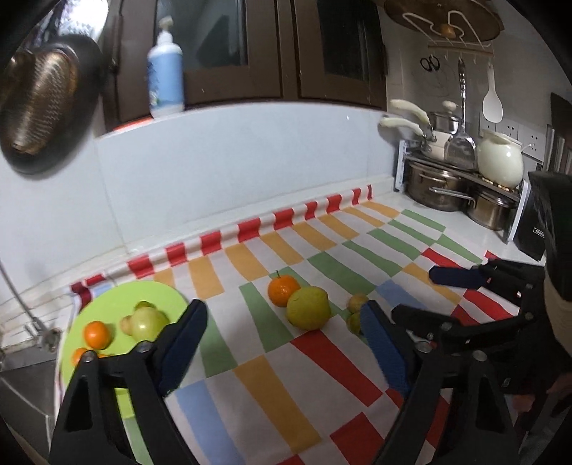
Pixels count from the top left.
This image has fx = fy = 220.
To get the orange at pixel (282, 286) to the position of the large yellow fruit at pixel (308, 312), move it in camera terms 1.0 inches to the right, 0.8 inches down and 1.6 inches back.
In camera directions, the small yellow fruit at pixel (354, 304) must be moved to the orange at pixel (282, 286) by 3.2 inches to the left, 0.8 inches up and 0.7 inches forward.
